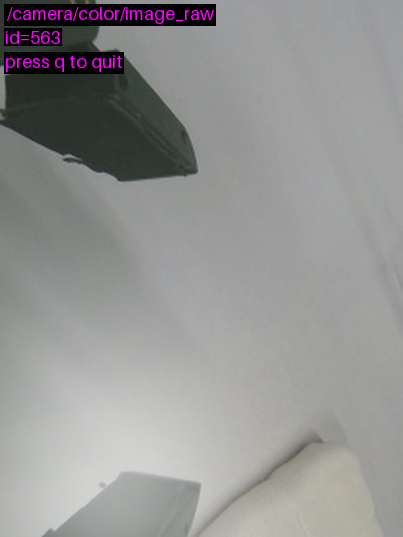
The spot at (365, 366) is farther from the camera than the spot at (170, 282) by 7.6 centimeters.
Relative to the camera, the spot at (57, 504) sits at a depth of 13.2 centimeters.
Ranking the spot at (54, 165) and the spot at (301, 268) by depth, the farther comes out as the spot at (301, 268).
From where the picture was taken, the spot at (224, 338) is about 16.8 centimeters away.
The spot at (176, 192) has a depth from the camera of 15.1 centimeters.
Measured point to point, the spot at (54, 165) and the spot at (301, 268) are 12.7 centimeters apart.
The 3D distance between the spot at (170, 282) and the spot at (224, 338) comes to 3.9 centimeters.
